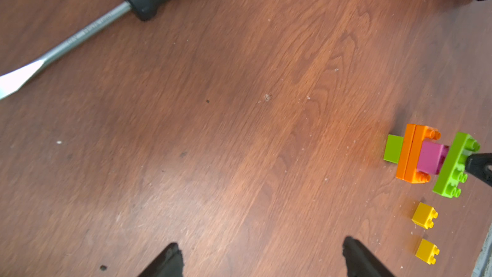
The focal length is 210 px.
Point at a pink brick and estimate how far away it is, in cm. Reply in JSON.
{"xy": [433, 154], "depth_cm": 24.0}
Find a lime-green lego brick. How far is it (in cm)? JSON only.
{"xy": [452, 174], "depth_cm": 23.2}
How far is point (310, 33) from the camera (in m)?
0.194
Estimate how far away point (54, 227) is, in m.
0.126
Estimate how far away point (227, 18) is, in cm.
15.6
